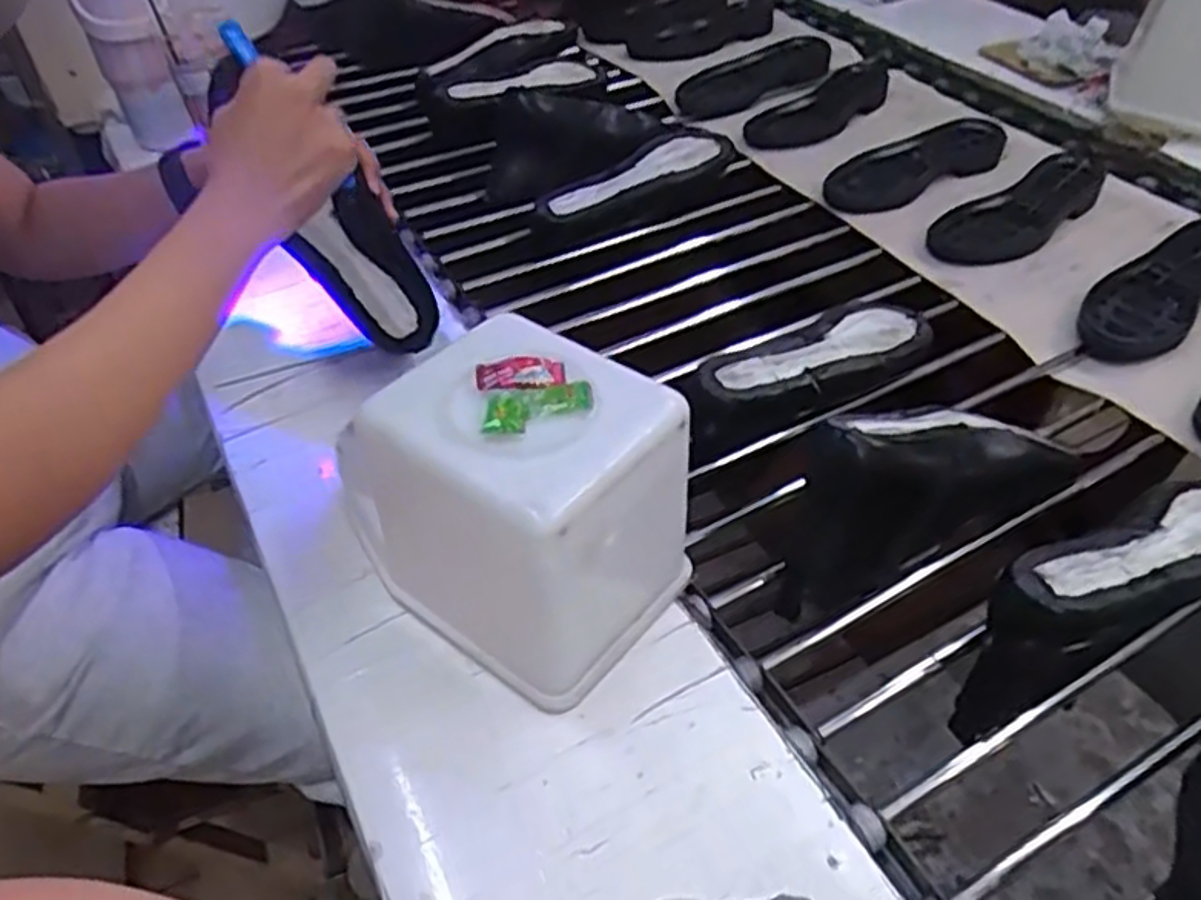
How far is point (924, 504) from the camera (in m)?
0.614
